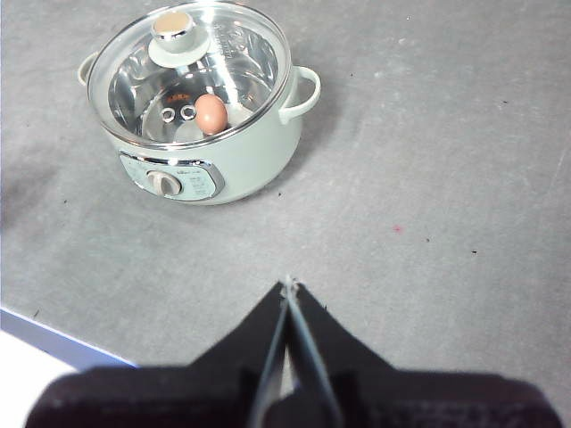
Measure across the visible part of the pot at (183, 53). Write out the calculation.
Real span ~ 25.5 cm
Edges: (139, 18), (267, 182)
Span in pixels = sqrt((267 - 139)**2 + (182 - 18)**2) = 208 px
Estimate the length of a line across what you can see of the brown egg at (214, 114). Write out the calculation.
Real span ~ 3.8 cm
Edges: (196, 114), (227, 114)
Span in pixels = 227 - 196 = 31 px
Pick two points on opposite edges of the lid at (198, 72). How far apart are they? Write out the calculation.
Real span ~ 23.8 cm
Edges: (88, 96), (289, 54)
Span in pixels = sqrt((289 - 88)**2 + (96 - 54)**2) = 205 px
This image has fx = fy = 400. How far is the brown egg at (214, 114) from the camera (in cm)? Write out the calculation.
Depth = focal length * real span / span in pixels = 400 * 3.8 / 31 = 49.0 cm
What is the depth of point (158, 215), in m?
0.533
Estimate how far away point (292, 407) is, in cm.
10.7
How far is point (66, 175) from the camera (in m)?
0.579
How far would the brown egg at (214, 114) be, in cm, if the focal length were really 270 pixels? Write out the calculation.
Depth = focal length * real span / span in pixels = 270 * 3.8 / 31 = 33.1 cm
